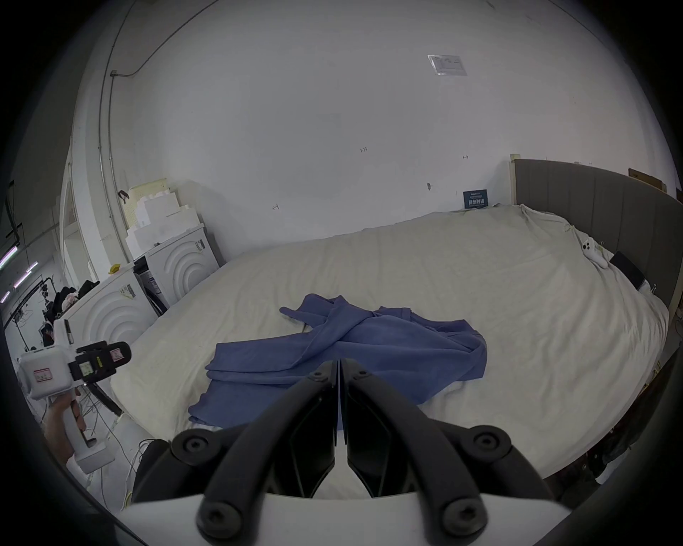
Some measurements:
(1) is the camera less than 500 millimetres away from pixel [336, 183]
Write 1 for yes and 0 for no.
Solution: 0
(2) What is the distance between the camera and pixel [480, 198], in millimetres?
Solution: Roughly 1045 millimetres from the viewpoint.
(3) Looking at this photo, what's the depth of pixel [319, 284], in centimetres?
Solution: Around 67.3 centimetres.
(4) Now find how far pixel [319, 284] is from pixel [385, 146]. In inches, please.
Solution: They're about 35.6 inches apart.
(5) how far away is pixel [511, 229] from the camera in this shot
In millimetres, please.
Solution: 642 millimetres or so.
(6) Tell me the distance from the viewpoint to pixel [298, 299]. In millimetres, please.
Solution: Depth: 613 millimetres.
